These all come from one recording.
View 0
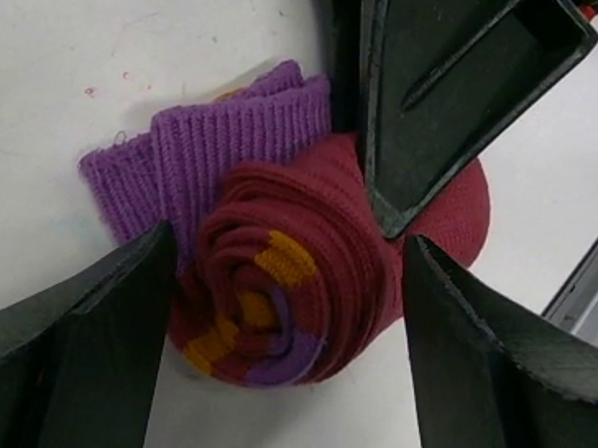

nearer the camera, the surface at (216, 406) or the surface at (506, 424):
the surface at (506, 424)
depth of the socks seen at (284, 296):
0.154 m
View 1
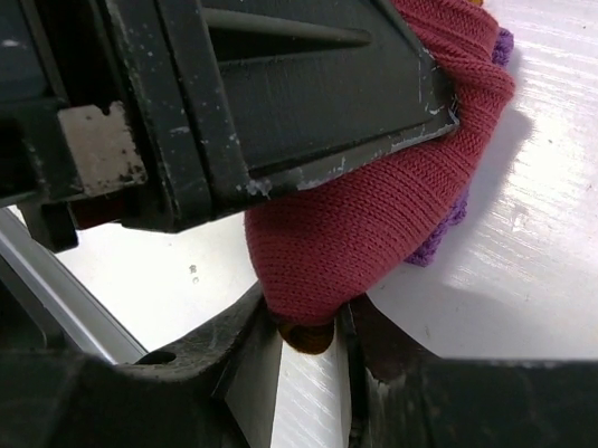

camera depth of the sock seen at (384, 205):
0.097 m
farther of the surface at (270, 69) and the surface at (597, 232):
the surface at (597, 232)
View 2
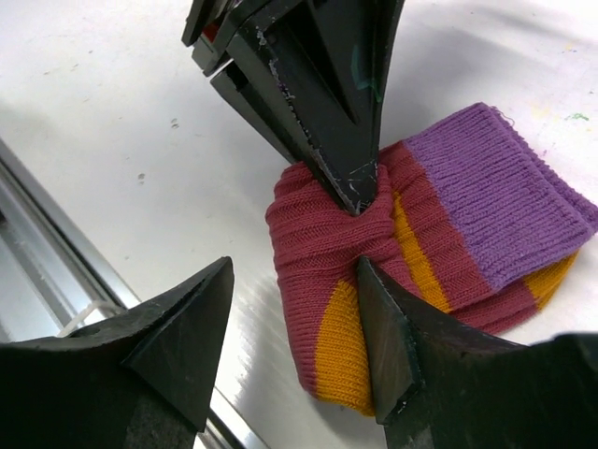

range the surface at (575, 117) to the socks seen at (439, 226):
0.106 m
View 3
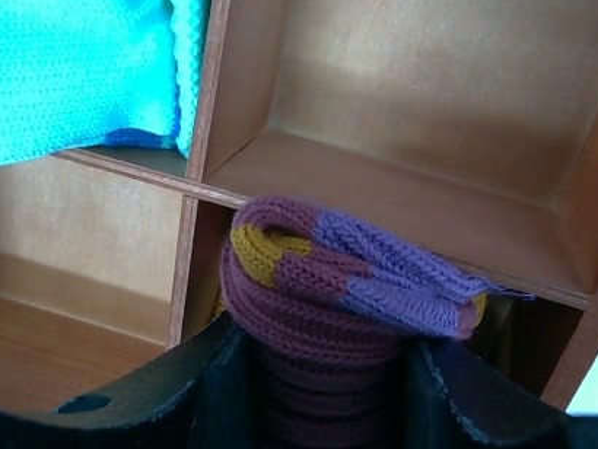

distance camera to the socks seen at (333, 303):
0.103 m
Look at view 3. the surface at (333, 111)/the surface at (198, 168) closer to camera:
the surface at (198, 168)
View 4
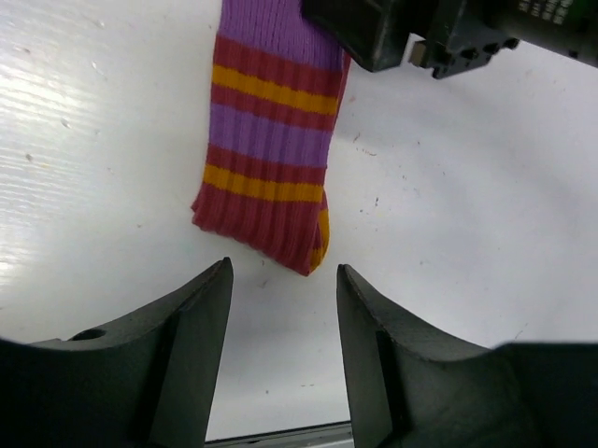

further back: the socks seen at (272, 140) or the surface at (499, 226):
the surface at (499, 226)
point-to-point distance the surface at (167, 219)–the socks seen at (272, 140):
0.078 m
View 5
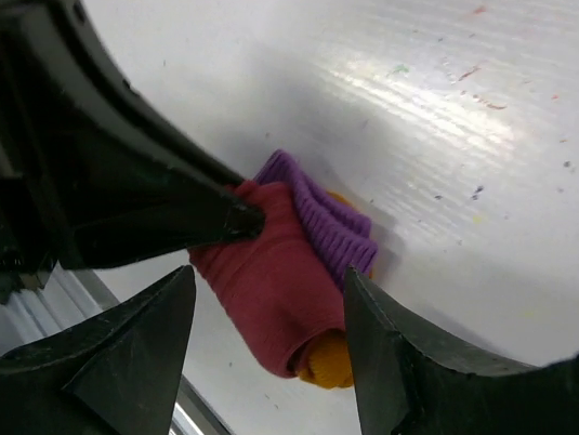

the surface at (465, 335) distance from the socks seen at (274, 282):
0.084 m
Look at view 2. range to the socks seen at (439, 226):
0.148 m
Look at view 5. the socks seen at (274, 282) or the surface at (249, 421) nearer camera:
the socks seen at (274, 282)
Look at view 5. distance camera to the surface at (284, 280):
0.182 m
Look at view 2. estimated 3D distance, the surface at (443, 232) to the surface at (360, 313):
0.047 m
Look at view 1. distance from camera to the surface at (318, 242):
0.098 m
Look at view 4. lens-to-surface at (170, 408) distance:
0.082 m
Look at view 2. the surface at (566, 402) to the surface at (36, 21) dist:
0.418 m
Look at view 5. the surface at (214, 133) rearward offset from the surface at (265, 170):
0.051 m
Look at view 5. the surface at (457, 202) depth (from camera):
0.184 m
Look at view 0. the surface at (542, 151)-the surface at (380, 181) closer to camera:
the surface at (380, 181)
